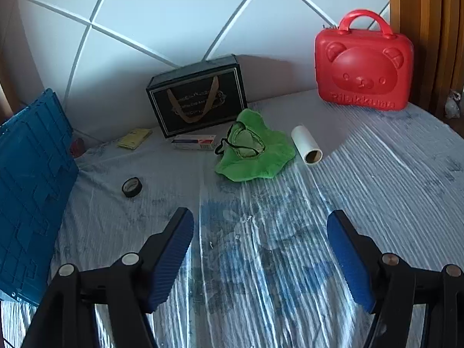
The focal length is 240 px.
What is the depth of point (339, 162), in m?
0.526
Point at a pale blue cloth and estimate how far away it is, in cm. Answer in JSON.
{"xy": [393, 198], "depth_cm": 41.8}
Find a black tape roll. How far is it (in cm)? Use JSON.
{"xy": [132, 187], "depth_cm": 54.0}
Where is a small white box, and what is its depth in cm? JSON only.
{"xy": [194, 142], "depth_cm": 63.9}
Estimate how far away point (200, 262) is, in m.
0.378
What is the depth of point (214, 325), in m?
0.285
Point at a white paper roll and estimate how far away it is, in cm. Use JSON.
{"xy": [307, 144], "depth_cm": 52.9}
